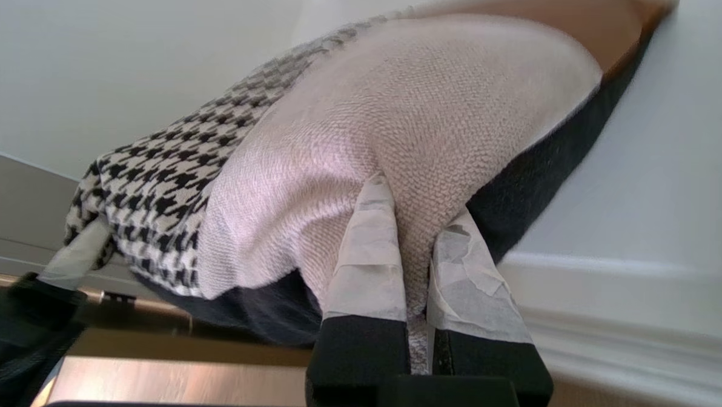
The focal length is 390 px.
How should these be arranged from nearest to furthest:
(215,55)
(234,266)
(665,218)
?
(234,266) < (665,218) < (215,55)

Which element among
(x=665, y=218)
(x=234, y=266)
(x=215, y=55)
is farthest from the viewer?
(x=215, y=55)

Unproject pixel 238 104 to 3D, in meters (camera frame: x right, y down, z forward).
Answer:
(-0.099, -0.080, 0.316)

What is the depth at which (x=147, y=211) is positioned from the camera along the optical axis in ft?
0.91

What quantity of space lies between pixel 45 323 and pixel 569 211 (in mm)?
421

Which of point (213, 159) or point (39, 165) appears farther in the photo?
point (39, 165)

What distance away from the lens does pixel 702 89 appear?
0.28 meters

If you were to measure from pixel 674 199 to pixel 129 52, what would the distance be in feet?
1.93

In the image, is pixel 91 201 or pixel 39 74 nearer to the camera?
pixel 91 201

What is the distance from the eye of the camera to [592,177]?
30.9 cm

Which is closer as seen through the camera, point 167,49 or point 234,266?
point 234,266

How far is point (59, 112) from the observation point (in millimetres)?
446

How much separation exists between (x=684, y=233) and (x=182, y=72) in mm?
581

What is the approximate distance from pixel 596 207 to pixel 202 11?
0.56 m

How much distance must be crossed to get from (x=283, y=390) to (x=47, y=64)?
1.03 m

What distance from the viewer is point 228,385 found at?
132.2 cm

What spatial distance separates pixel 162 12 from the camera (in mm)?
520

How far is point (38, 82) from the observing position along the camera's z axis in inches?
16.98

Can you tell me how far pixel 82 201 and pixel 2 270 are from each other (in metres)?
0.21

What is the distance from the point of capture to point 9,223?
0.43 m

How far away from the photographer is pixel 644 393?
24.14 inches

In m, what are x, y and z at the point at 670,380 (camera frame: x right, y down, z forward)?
(0.484, 0.276, 0.595)

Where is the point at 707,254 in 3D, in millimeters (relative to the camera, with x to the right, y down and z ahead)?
(226, 33, 249)
